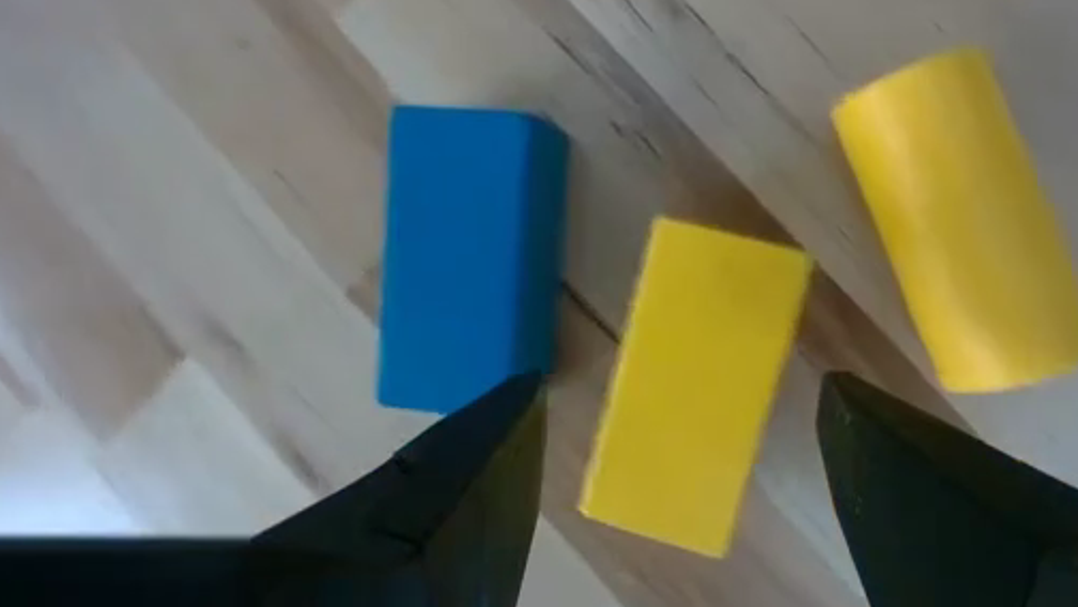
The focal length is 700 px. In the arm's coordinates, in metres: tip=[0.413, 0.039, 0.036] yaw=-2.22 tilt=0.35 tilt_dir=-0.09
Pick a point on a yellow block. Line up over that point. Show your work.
Yellow block: at (724, 281)
Spot straight below the gripper: (705, 385)
Error right in the picture ≈ 0.003 m
Error up in the picture ≈ 0.020 m
Picture right, in the arm's axes = (cos(yaw), sin(yaw)) = (cos(-2.22), sin(-2.22)) = (-0.605, -0.797)
Picture up, in the arm's axes = (-sin(yaw), cos(yaw)) = (0.797, -0.605)
Move = error right × picture right + error up × picture up = 0.003 × (-0.605, -0.797) + 0.020 × (0.797, -0.605) = (0.014, -0.014) m
Goal = tip + move = (0.413, 0.039) + (0.014, -0.014) = (0.427, 0.025) m
Length of the move = √(0.014² + (-0.014)²) = 0.01980 m
Lined up to begin with (within 0.02 m)? 0.01980 < 0.02, so yes
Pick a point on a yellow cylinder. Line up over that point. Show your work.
Yellow cylinder: at (991, 281)
Spot straight below the gripper: (705, 385)
Error right in the picture ≈ 0.050 m
Error up in the picture ≈ 0.019 m
Picture right, in the arm's axes = (cos(yaw), sin(yaw)) = (cos(-2.22), sin(-2.22)) = (-0.605, -0.797)
Picture up, in the arm's axes = (-sin(yaw), cos(yaw)) = (0.797, -0.605)
Move = error right × picture right + error up × picture up = 0.050 × (-0.605, -0.797) + 0.019 × (0.797, -0.605) = (-0.015, -0.051) m
Goal = tip + move = (0.413, 0.039) + (-0.015, -0.051) = (0.398, -0.012) m
Length of the move = √((-0.015)² + (-0.051)²) = 0.053 m
Lined up to begin with (within 0.02 m)? 0.053 ≥ 0.02, so no
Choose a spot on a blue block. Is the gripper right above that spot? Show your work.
Blue block: at (478, 159)
Spot straight below the gripper: (705, 385)
Error right in the picture ≈ -0.043 m
Error up in the picture ≈ 0.042 m
Picture right, in the arm's axes = (cos(yaw), sin(yaw)) = (cos(-2.22), sin(-2.22)) = (-0.605, -0.797)
Picture up, in the arm's axes = (-sin(yaw), cos(yaw)) = (0.797, -0.605)
Move = error right × picture right + error up × picture up = -0.043 × (-0.605, -0.797) + 0.042 × (0.797, -0.605) = (0.059, 0.009) m
Goal = tip + move = (0.413, 0.039) + (0.059, 0.009) = (0.472, 0.048) m
Length of the move = √(0.059² + 0.009²) = 0.060 m
Lined up (within 0.02 m)? 0.060 ≥ 0.02, so no
